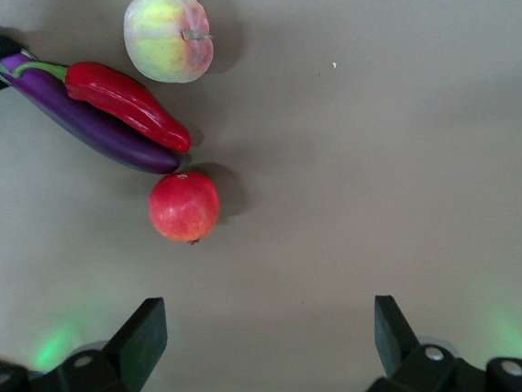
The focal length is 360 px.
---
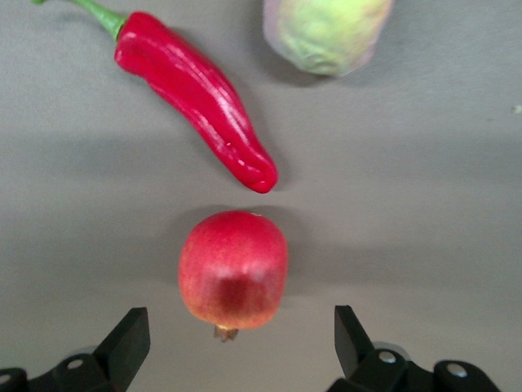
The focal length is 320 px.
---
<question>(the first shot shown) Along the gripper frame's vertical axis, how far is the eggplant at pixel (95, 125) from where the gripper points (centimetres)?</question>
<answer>Move 8.5cm up.</answer>
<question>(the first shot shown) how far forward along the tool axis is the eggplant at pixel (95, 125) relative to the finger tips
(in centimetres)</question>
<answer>19.7cm along the approach axis.</answer>
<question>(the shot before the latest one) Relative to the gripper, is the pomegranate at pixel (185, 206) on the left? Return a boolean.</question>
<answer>true</answer>
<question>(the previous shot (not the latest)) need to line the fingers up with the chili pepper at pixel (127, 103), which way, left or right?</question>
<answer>Left, judging by the image.</answer>
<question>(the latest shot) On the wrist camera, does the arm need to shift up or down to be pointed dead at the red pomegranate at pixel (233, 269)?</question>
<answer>Up, in its own frame.</answer>
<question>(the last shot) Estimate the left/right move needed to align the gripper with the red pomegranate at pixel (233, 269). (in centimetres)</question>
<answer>Estimate: 0.7cm to the left.</answer>
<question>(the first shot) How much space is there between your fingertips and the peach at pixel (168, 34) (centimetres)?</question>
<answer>That's about 22.4cm.</answer>
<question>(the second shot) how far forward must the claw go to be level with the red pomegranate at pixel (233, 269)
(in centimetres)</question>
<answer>3.3cm or so.</answer>
